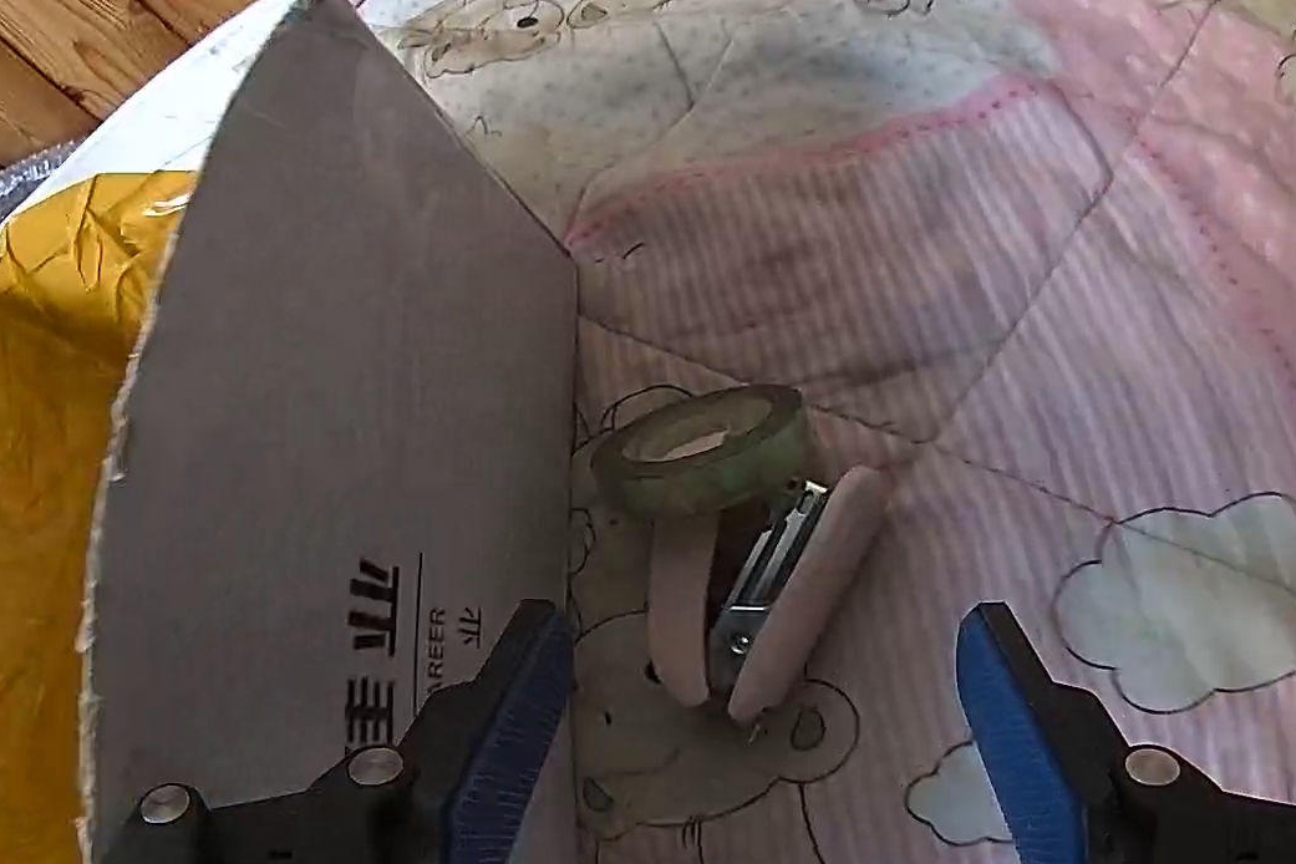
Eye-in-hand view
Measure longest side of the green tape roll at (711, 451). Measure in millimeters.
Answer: 47 mm
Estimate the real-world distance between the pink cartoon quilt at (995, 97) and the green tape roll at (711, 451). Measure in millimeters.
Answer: 131 mm
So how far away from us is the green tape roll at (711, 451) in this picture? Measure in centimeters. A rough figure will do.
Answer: 16 cm
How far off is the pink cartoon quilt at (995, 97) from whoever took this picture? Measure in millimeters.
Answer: 199 mm
